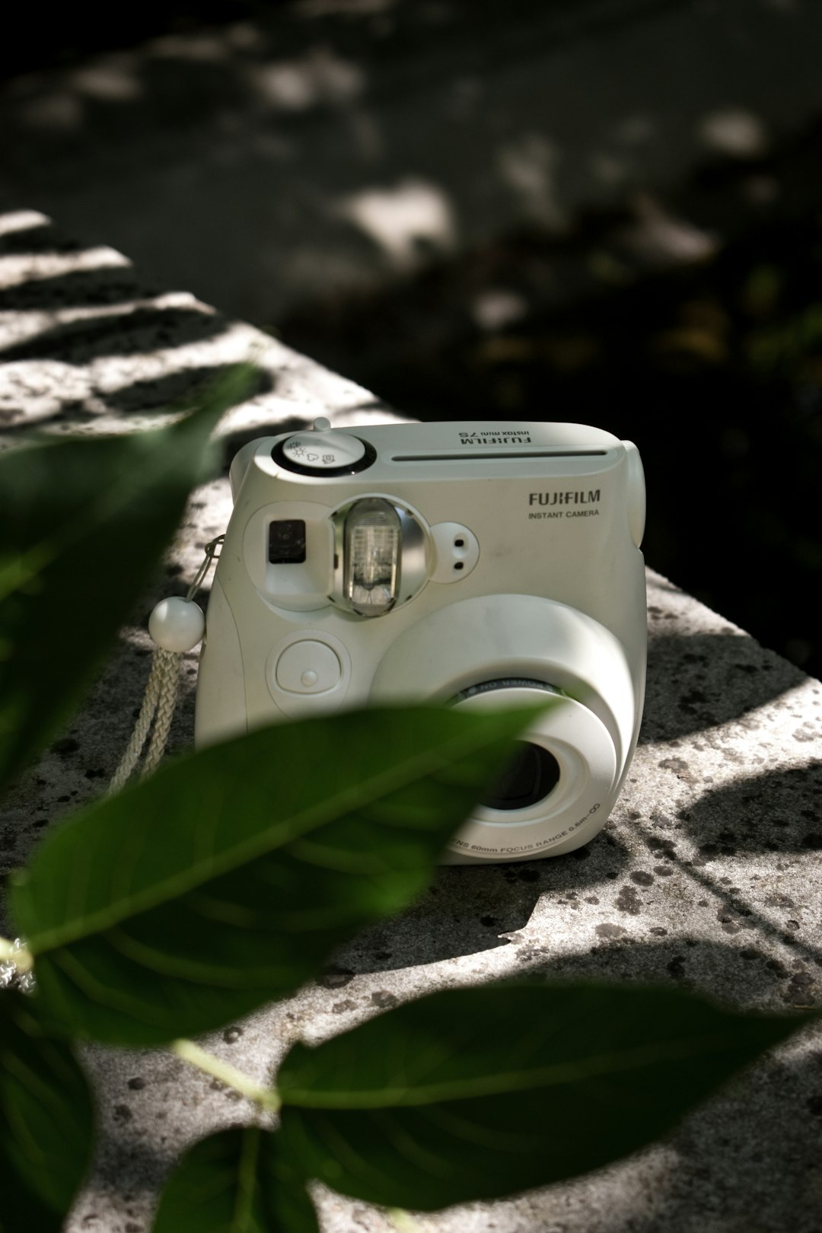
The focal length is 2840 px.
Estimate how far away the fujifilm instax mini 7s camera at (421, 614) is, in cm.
75.0
